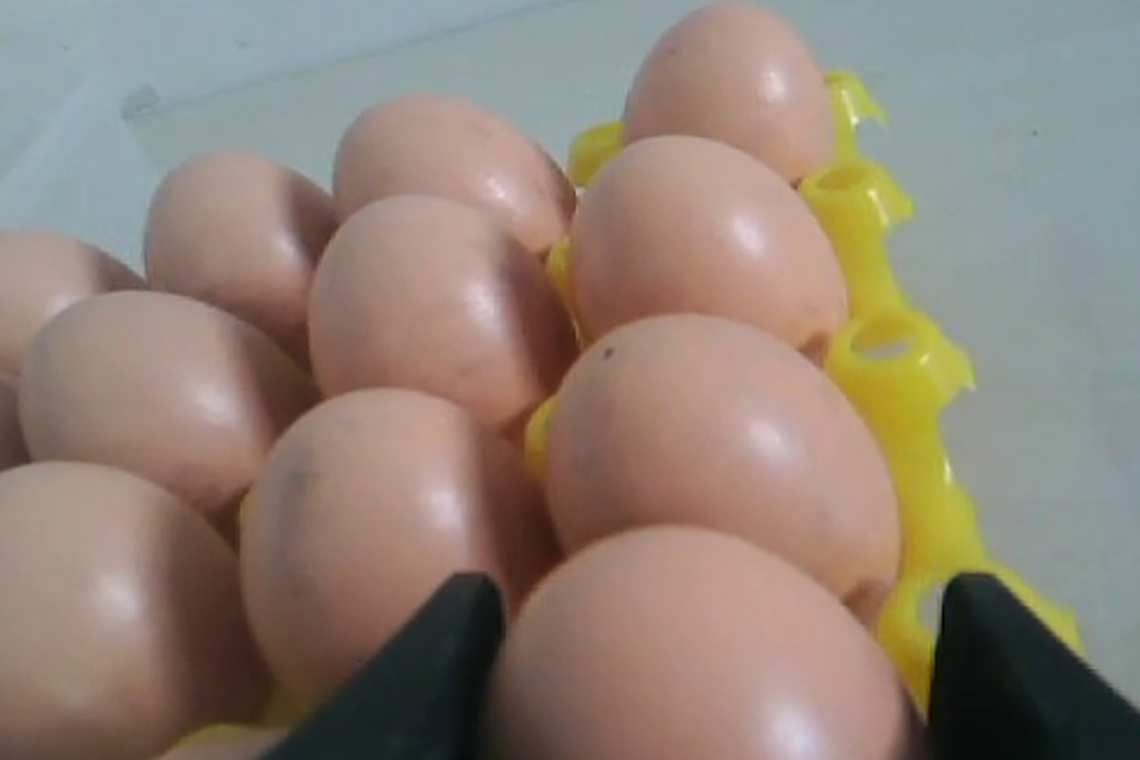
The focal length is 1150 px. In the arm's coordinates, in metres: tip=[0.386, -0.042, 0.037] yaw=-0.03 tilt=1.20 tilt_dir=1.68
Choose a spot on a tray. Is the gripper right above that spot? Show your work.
Tray: pixel (887, 341)
Where the gripper would land: (726, 656)
Offset right in the image: about 0.020 m
Offset up in the image: about 0.051 m
Image right, in the arm's axes = (cos(yaw), sin(yaw)) = (cos(-0.03), sin(-0.03)) = (1.000, -0.030)
Image up, in the arm's axes = (-sin(yaw), cos(yaw)) = (0.030, 1.000)
Move = offset right * image right + offset up * image up = 0.020 * (1.000, -0.030) + 0.051 * (0.030, 1.000) = (0.022, 0.050) m
Goal = tip + move = (0.386, -0.042) + (0.022, 0.050) = (0.408, 0.008) m
Length of the move = sqrt(0.022^2 + 0.050^2) = 0.055 m
Lined up (within 0.02 m)? 0.055 >= 0.02, so no
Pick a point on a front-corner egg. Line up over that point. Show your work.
Front-corner egg: pixel (714, 754)
Where the gripper would land: (726, 656)
Offset right in the image: about 0.006 m
Offset up in the image: about -0.023 m
Image right, in the arm's axes = (cos(yaw), sin(yaw)) = (cos(-0.03), sin(-0.03)) = (1.000, -0.030)
Image up, in the arm's axes = (-sin(yaw), cos(yaw)) = (0.030, 1.000)
Move = offset right * image right + offset up * image up = 0.006 * (1.000, -0.030) + (-0.023) * (0.030, 1.000) = (0.005, -0.023) m
Goal = tip + move = (0.386, -0.042) + (0.005, -0.023) = (0.391, -0.065) m
Length of the move = sqrt(0.005^2 + (-0.023)^2) = 0.024 m
Lined up to begin with (within 0.02 m)? 0.024 >= 0.02, so no
